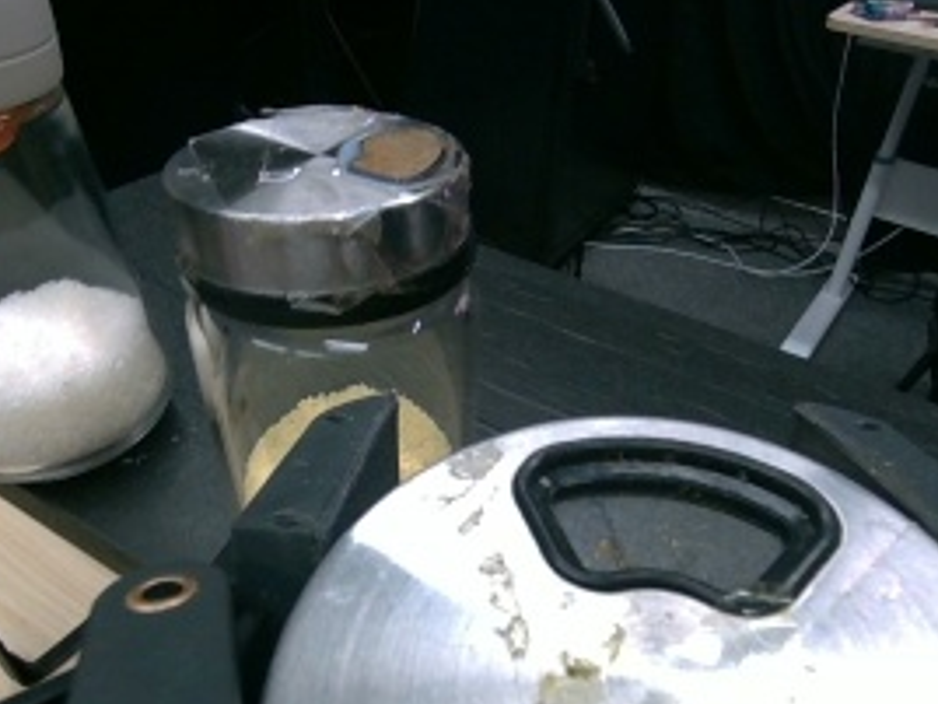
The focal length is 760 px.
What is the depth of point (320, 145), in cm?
14.0
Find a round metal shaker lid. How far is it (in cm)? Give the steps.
Location: (316, 190)
Opposite edges: (176, 208), (467, 208)
Size in the image = 467 − 176 = 291 px
Physical size ≈ 4.8 cm
Depth = focal length × physical size ÷ size in the image = 760 × 4.8 ÷ 291 = 12.5 cm
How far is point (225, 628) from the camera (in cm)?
6.4
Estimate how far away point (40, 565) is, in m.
0.449
